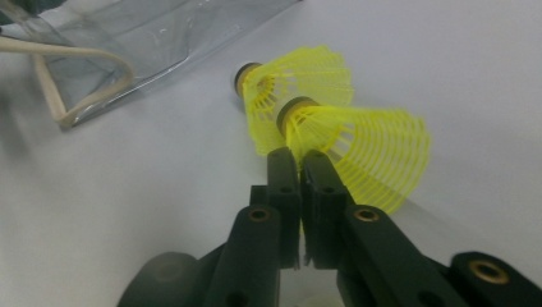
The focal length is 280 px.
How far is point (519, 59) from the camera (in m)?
0.177
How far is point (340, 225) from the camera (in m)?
0.070
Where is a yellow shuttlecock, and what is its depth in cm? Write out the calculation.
Pixel: (373, 141)
Endpoints: (279, 126), (423, 169)
Apparent size = √((423 − 279)² + (169 − 126)²) = 150 px
Real size ≈ 7.4 cm
Distance = focal length × real size ÷ apparent size = 280 × 7.4 ÷ 150 = 13.8 cm
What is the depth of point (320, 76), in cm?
15.4
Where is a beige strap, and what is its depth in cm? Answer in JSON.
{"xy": [15, 46], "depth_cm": 15.1}
